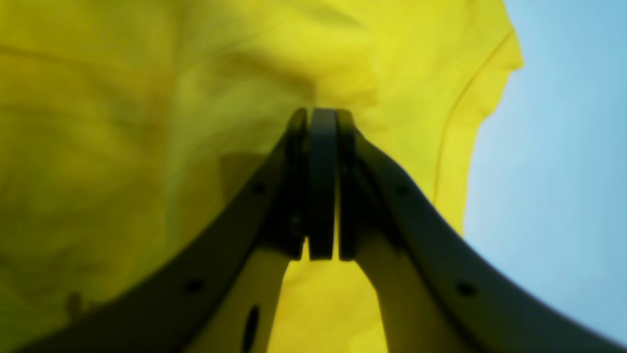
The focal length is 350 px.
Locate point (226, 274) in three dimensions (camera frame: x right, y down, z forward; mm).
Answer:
(-15, 17, 62)

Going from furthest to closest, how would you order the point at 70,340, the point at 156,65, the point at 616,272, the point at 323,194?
the point at 616,272
the point at 156,65
the point at 323,194
the point at 70,340

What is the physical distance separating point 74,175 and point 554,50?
0.695 ft

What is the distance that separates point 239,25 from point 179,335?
0.11 meters

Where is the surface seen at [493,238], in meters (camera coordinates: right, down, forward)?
(0.092, 0.032, 0.172)

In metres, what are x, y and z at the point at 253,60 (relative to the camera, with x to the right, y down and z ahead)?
(-0.022, -0.043, 0.127)

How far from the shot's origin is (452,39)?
0.14 m

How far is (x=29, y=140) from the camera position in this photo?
127 mm

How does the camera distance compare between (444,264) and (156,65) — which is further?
(156,65)

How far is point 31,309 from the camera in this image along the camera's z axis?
0.14 m

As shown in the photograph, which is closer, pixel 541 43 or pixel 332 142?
pixel 332 142

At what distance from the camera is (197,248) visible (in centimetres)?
6.9

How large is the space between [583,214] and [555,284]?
0.04 metres

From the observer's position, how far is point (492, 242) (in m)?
0.17

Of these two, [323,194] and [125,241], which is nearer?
[323,194]

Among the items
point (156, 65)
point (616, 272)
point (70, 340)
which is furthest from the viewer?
point (616, 272)

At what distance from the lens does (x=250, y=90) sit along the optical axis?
0.13 m

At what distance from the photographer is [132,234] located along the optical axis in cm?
13.6

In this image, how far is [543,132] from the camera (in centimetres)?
16.3

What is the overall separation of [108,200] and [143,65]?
0.171 ft

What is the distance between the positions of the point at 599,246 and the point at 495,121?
9.9cm

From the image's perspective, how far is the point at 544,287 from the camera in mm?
183

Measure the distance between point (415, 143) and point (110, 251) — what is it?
0.415ft
